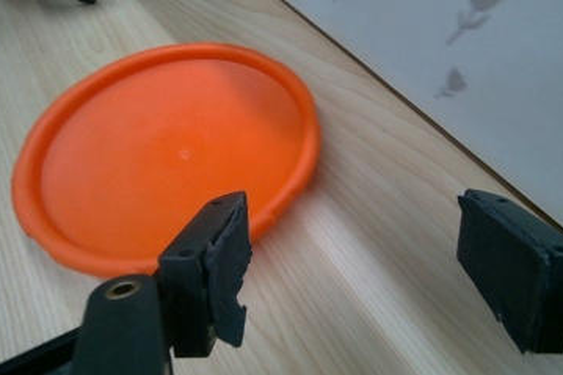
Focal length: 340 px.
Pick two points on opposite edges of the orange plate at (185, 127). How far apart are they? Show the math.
Actual size ≈ 14.7 cm
Edges: (15, 204), (312, 109)
Size in pixels = sqrt((312 - 15)^2 + (204 - 109)^2) = 312 px
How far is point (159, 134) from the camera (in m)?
0.193
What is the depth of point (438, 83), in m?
0.178
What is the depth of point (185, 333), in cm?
6.8
